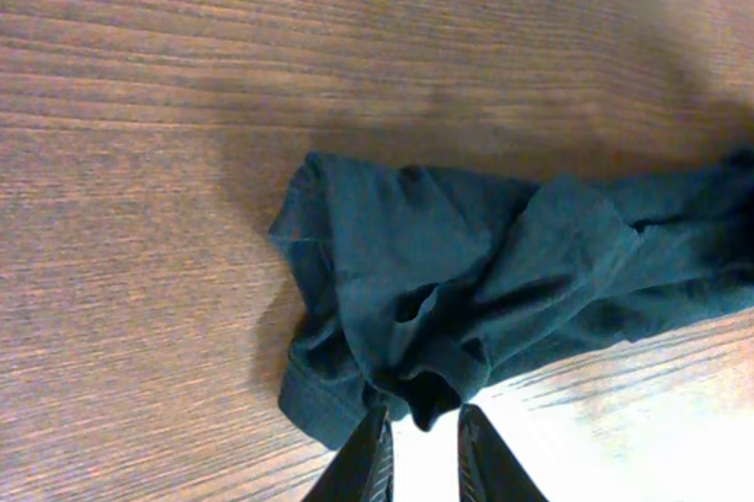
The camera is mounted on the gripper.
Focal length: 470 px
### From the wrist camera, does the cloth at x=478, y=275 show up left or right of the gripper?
Right

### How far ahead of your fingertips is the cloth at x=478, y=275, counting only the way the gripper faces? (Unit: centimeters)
12.0 centimetres

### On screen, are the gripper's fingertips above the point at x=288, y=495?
Yes

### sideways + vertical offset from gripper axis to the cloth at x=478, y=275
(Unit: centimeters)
Right: 2.3 centimetres / down: 2.7 centimetres

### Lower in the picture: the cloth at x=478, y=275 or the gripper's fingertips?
The gripper's fingertips

